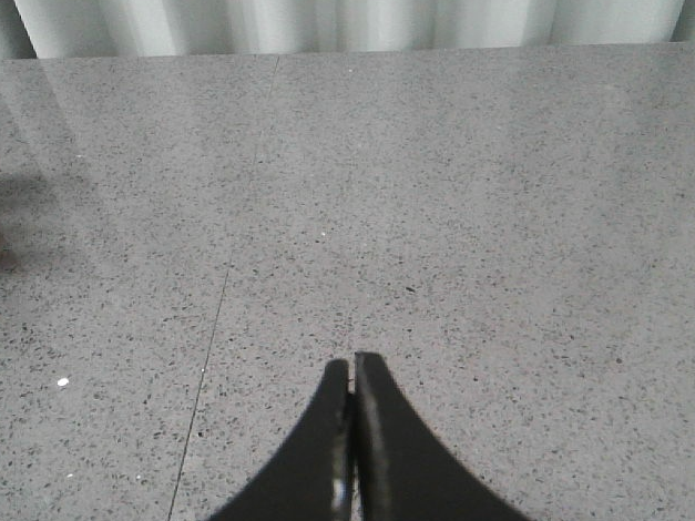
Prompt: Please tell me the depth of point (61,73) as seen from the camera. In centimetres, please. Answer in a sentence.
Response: The depth is 59.9 centimeters.

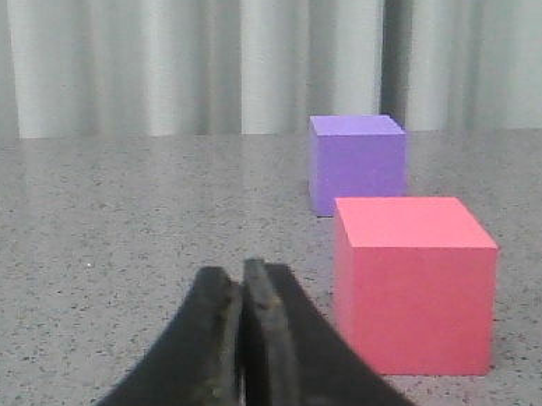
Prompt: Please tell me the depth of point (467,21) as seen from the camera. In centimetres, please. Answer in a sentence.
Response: The depth is 72.1 centimeters.

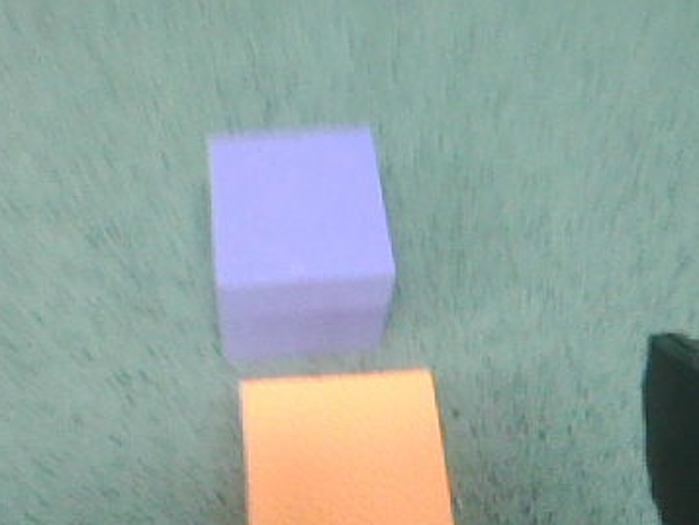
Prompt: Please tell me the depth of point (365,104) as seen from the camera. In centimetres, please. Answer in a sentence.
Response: The depth is 43.0 centimeters.

